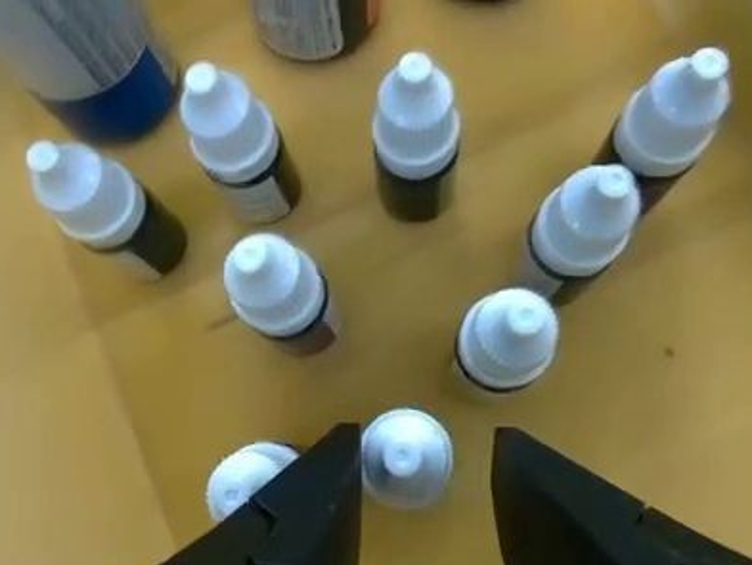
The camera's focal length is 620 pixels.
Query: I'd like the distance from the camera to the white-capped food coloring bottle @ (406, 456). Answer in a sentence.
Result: From where the picture was taken, the white-capped food coloring bottle @ (406, 456) is about 11 centimetres away.
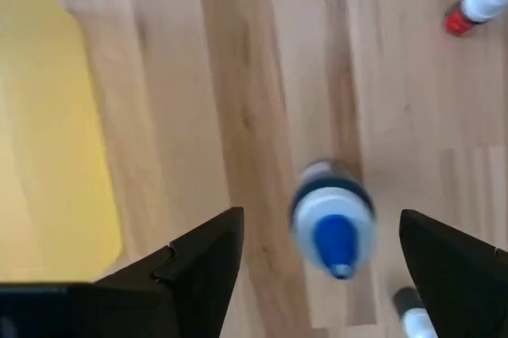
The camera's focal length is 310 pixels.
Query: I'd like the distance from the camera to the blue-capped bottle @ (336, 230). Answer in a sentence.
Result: From where the picture was taken, the blue-capped bottle @ (336, 230) is about 9 centimetres away.
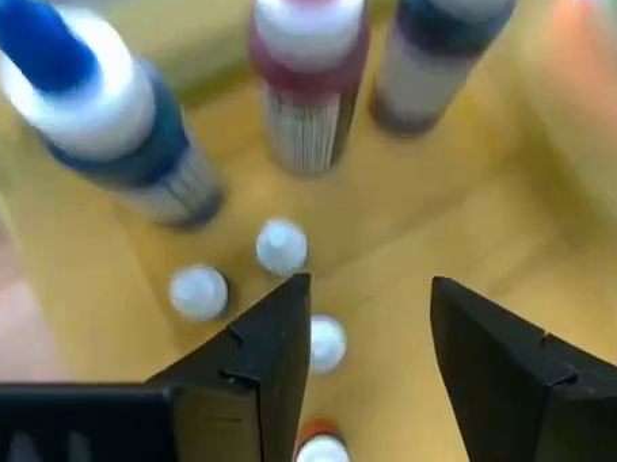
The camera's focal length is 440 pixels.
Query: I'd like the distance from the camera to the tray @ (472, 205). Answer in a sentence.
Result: From where the picture was taken, the tray @ (472, 205) is about 19 centimetres away.
